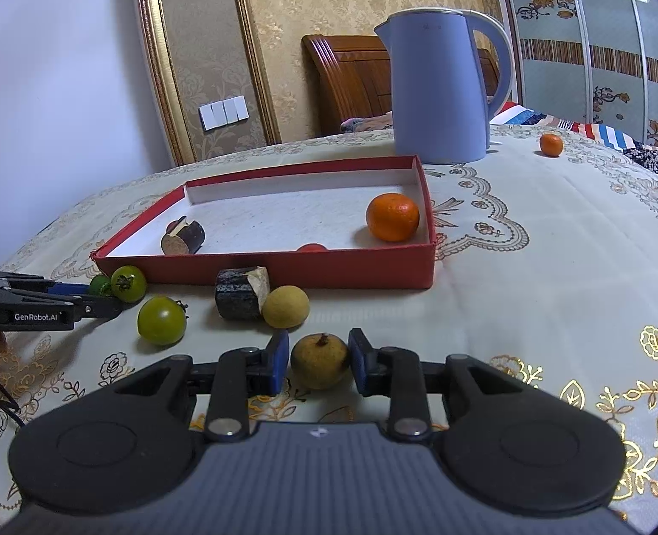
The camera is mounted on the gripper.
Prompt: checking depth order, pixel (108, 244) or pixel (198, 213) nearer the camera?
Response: Pixel (108, 244).

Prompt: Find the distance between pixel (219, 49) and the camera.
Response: 34.5 inches.

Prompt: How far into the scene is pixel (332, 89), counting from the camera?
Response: 44.5 inches.

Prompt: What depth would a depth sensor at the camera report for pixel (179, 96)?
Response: 33.9 inches.

